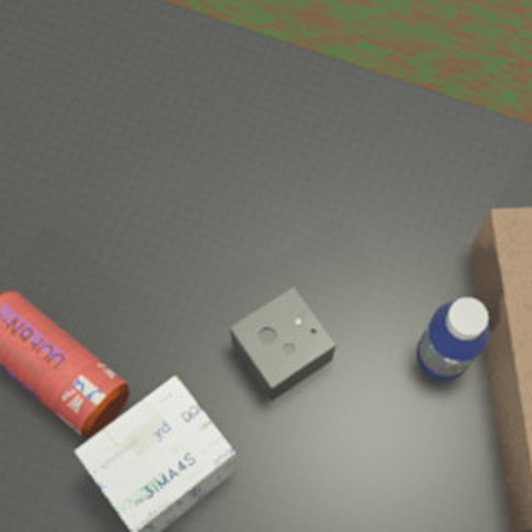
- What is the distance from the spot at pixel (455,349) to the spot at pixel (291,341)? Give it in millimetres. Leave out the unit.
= 133
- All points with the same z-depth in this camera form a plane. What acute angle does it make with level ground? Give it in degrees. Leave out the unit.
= 22
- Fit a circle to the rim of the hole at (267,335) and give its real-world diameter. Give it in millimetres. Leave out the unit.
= 15
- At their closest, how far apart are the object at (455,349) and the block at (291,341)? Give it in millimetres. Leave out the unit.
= 74
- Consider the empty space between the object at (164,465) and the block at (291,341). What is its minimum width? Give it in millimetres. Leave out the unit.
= 55
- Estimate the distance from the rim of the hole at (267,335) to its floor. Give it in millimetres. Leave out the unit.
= 6
